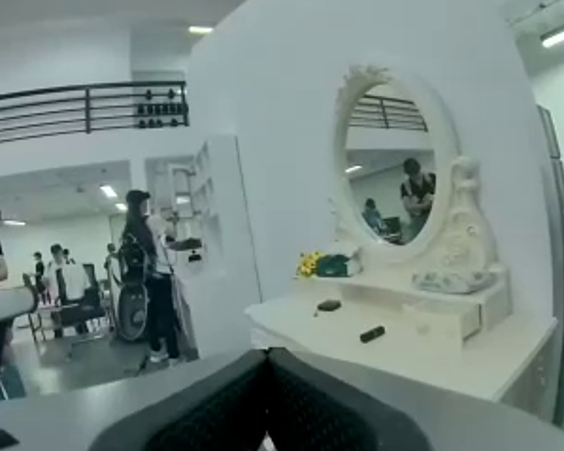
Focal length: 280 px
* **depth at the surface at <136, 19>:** 391.6 centimeters.
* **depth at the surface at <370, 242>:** 104.8 centimeters.
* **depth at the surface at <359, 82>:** 93.0 centimeters.
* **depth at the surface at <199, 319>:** 207.2 centimeters.
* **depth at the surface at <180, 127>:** 388.6 centimeters.
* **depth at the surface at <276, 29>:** 146.4 centimeters.
